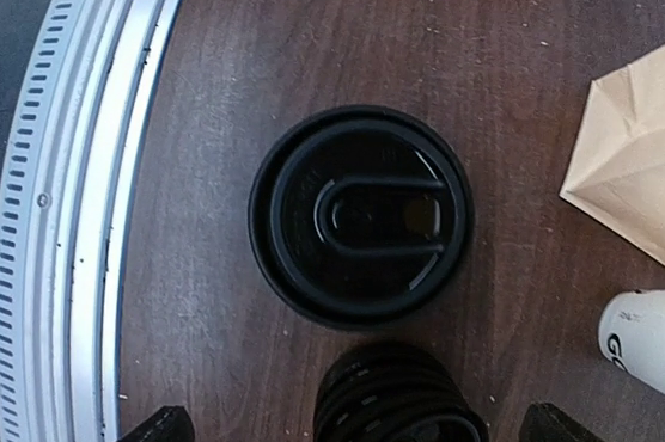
From the spot where the gripper fingertips meet, where is the cup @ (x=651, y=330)? I want three numbers in mm, along the camera axes x right, y down, z forward. (201, 20, 123)
